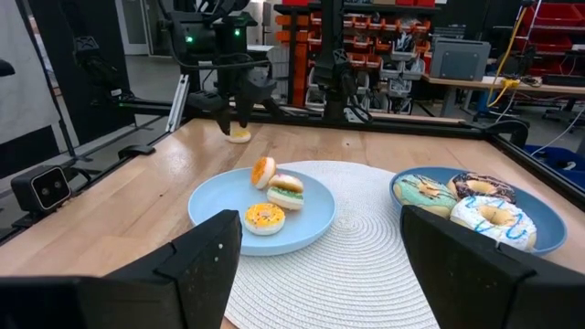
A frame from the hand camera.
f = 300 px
Q1. left shift needed to align gripper with the tiny green donut at (419, 191)?
A1. no

Q2. By how much, and which way, is the blue plate at (228, 192) off to the side of the gripper? Roughly is fine. Use a full sentence.
A2. The sideways correction needed to align the end effector with the blue plate at (228, 192) is 4 in to the left.

Q3. Robot self-check: advance 4 in in gripper direction; still short of the tiny green donut at (419, 191)?
A3. yes

Q4. Would the hand remain short of the blue plate at (228, 192) following a 20 in forward move along its axis?
A4. no

